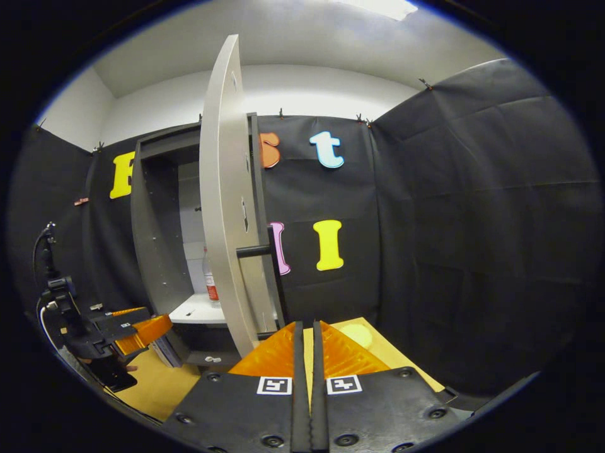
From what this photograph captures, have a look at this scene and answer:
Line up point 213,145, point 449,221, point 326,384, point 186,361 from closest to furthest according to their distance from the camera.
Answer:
point 326,384, point 213,145, point 186,361, point 449,221

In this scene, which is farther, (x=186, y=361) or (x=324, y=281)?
(x=324, y=281)

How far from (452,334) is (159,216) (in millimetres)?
1295

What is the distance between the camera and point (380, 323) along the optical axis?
108.8 cm

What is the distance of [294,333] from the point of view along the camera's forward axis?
0.362 feet

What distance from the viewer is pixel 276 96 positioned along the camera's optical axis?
1.122 m

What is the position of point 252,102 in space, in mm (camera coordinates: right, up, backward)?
(-333, 931, -1078)

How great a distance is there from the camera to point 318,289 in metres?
1.031

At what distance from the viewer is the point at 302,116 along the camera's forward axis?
1081 mm

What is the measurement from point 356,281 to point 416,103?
118.6cm

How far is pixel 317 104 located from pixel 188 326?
1.585 metres

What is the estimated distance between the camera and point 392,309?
3.316ft

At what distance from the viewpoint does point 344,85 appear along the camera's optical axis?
1.277m

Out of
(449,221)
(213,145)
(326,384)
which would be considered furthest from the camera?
(449,221)

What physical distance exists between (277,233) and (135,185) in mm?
688

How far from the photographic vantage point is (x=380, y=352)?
569mm

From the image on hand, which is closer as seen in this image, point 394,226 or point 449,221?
point 449,221

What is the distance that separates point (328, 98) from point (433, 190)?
1.063 metres

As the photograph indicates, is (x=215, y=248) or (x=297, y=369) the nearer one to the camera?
(x=297, y=369)

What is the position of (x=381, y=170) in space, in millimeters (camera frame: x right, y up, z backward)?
(470, 384, -1101)

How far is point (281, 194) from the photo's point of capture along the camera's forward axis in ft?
3.273

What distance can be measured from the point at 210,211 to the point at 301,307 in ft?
3.368

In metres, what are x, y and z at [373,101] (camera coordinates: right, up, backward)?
(0.575, 1.173, -1.295)
